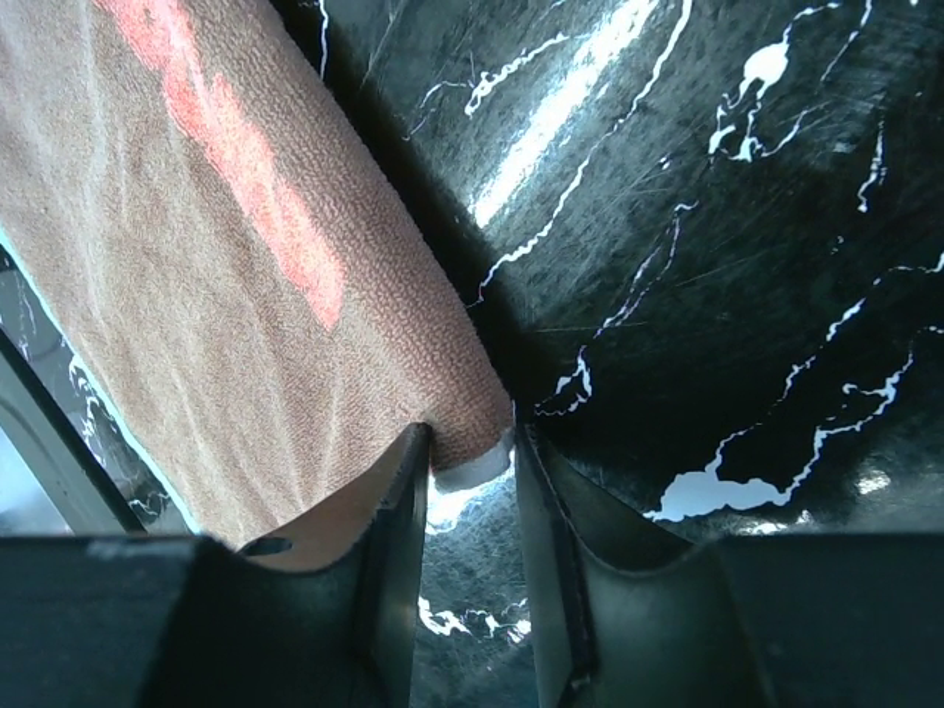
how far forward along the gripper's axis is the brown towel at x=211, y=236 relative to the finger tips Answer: 0.07 meters.
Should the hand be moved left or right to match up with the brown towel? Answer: Left.
